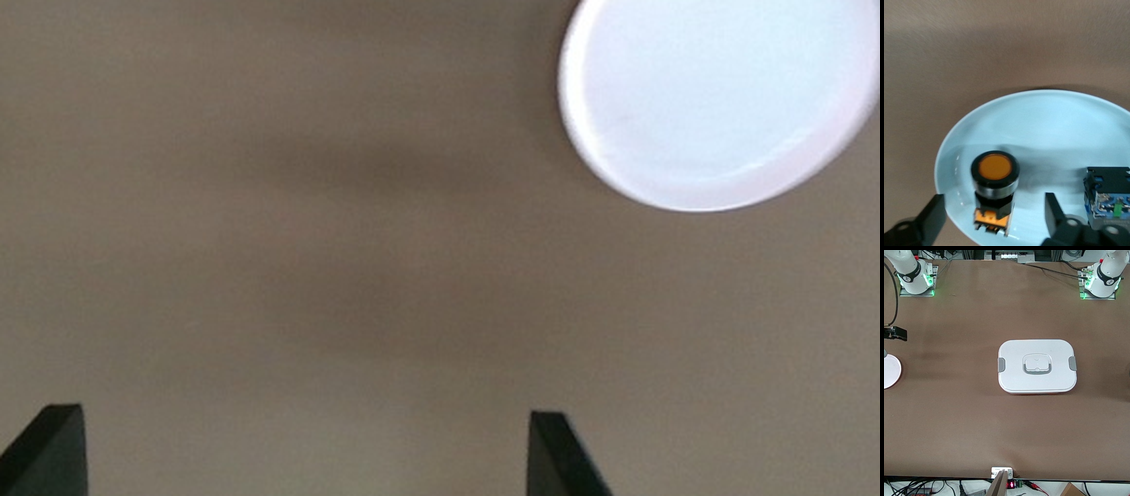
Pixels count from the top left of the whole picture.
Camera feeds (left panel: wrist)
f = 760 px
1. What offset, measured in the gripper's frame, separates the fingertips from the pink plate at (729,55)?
right 23.6 cm, up 8.5 cm, forward 30.2 cm
